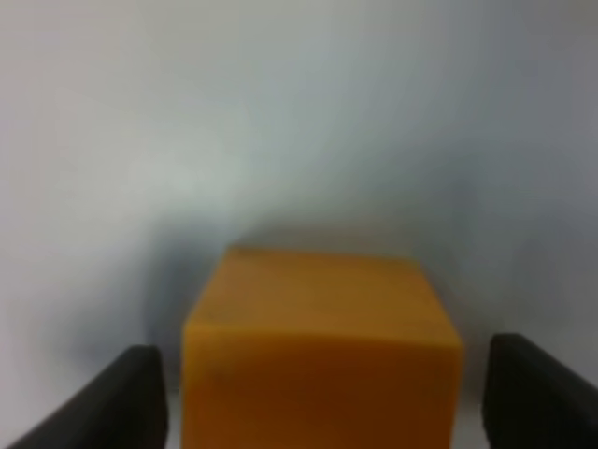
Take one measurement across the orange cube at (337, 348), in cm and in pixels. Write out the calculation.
Actual size ≈ 4.2 cm
Endpoints: (182, 348), (462, 348)
Size in pixels = 462 - 182 = 280 px
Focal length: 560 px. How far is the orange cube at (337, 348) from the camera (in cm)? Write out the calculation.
Distance from the camera = focal length * actual size / size in pixels = 560 * 4.2 / 280 = 8.4 cm
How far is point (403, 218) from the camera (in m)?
0.116
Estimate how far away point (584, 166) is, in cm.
11.3
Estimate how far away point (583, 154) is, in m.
0.112
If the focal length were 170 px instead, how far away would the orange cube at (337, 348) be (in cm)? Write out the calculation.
Distance from the camera = focal length * actual size / size in pixels = 170 * 4.2 / 280 = 2.5 cm
